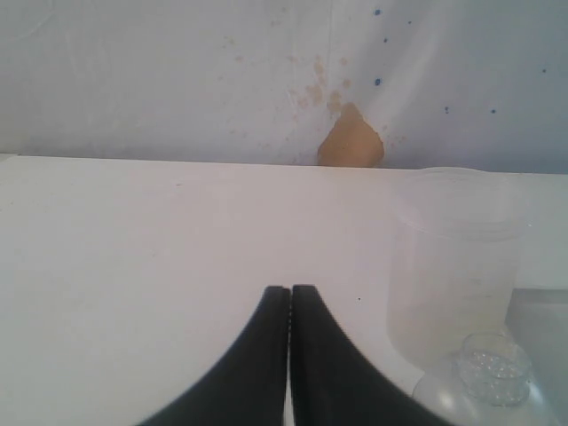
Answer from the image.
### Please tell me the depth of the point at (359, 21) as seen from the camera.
~64.5 cm

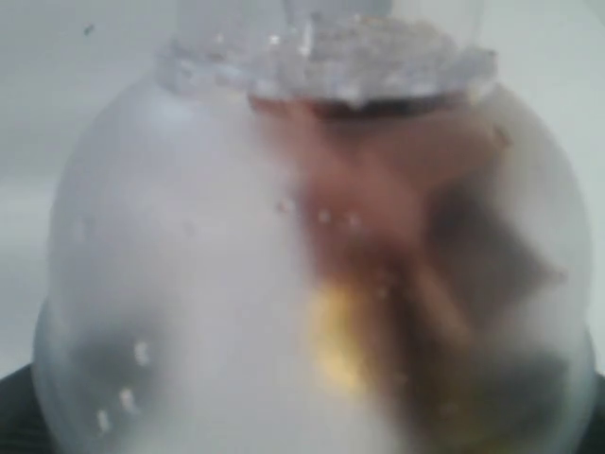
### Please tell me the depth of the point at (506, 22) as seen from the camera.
~36.8 cm

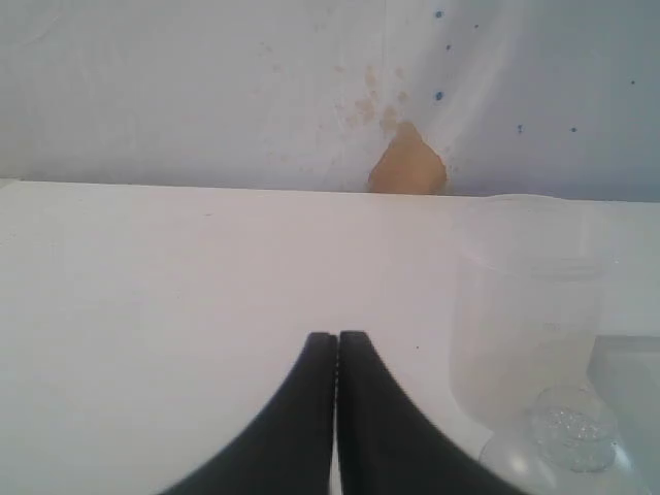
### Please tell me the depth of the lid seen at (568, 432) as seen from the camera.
~27.9 cm

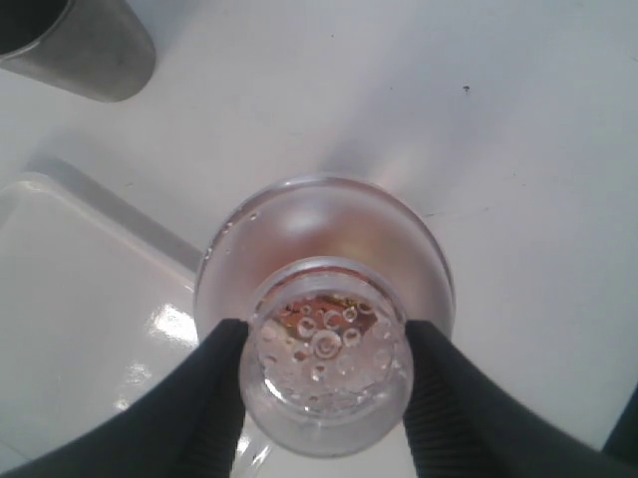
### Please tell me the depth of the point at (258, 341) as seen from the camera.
~10.4 cm

